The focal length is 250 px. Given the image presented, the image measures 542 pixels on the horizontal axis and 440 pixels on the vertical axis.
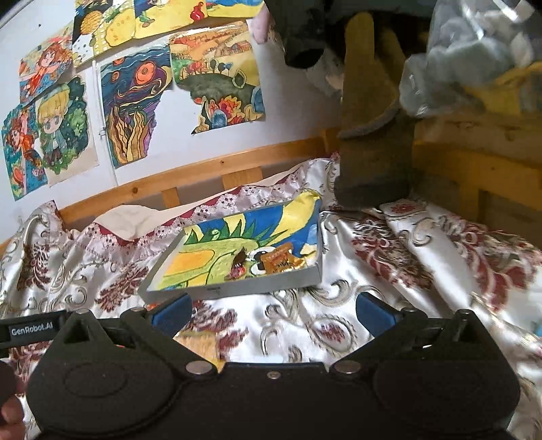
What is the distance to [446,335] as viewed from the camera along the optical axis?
0.204 feet

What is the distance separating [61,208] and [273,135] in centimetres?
81.3

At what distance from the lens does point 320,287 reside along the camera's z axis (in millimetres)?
386

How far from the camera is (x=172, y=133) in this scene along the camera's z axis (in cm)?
71.1

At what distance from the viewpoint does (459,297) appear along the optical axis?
0.188 m

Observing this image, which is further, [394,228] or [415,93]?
[394,228]

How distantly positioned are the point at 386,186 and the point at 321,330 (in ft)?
0.853

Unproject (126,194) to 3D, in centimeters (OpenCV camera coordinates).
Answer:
(-45.9, -12.2, 68.8)

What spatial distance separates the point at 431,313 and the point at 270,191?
1.639ft

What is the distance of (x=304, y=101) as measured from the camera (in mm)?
745

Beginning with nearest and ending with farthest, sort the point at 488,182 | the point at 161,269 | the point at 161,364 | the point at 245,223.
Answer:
1. the point at 161,364
2. the point at 488,182
3. the point at 161,269
4. the point at 245,223

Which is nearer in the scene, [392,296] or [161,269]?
[392,296]

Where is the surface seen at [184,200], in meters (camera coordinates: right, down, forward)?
(-0.271, -0.100, 0.731)

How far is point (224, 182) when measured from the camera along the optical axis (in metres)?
0.736

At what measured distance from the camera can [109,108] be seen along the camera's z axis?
62.7 centimetres

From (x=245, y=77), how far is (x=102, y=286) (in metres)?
0.733

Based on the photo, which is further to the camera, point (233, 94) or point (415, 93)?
point (233, 94)

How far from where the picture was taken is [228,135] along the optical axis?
0.749 metres

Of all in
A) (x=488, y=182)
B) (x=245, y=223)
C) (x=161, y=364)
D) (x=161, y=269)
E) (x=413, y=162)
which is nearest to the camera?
(x=161, y=364)

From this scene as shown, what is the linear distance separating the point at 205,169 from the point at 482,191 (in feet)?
2.244

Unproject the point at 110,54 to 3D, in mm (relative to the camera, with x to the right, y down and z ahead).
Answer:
(-549, -601, 552)

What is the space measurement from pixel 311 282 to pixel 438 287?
0.598 feet

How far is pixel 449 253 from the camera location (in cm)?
23.9
